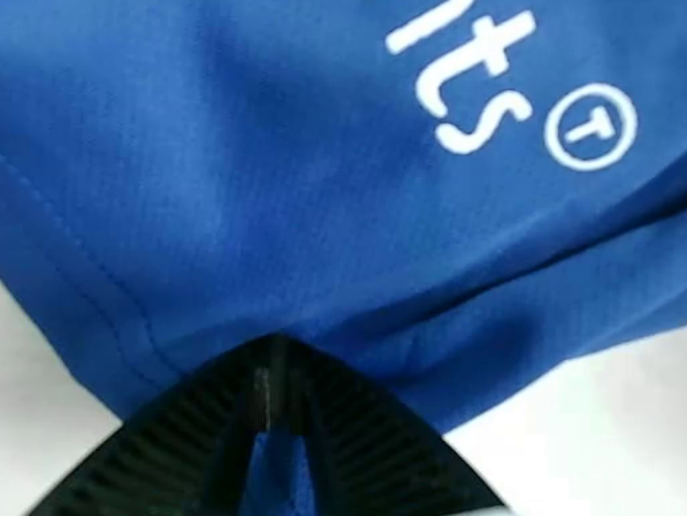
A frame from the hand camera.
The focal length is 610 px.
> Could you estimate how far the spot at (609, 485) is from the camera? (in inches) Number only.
5.7
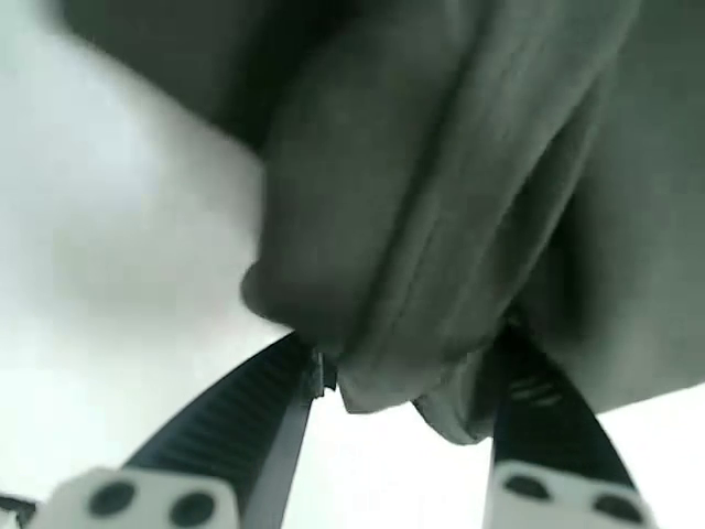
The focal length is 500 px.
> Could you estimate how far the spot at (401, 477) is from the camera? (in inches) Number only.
8.0
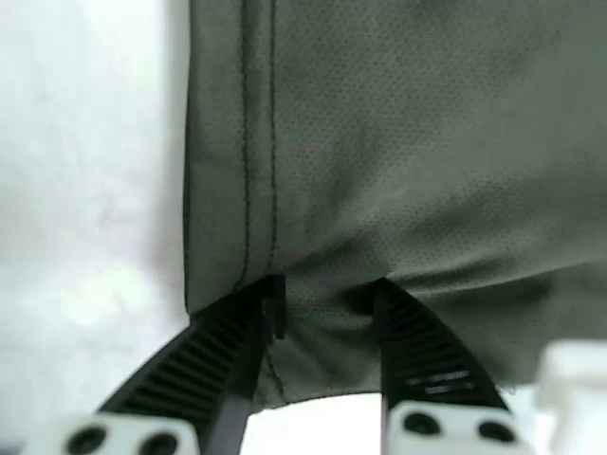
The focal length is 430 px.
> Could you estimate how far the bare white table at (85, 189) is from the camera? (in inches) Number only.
5.1
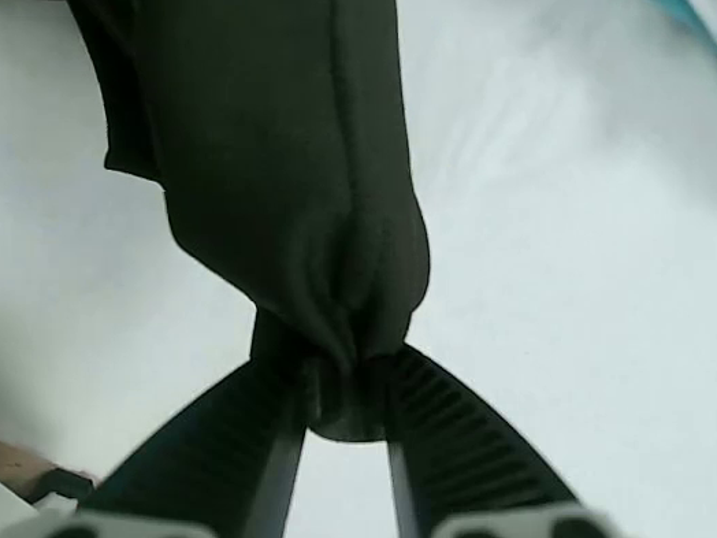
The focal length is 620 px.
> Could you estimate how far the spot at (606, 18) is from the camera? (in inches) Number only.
7.8
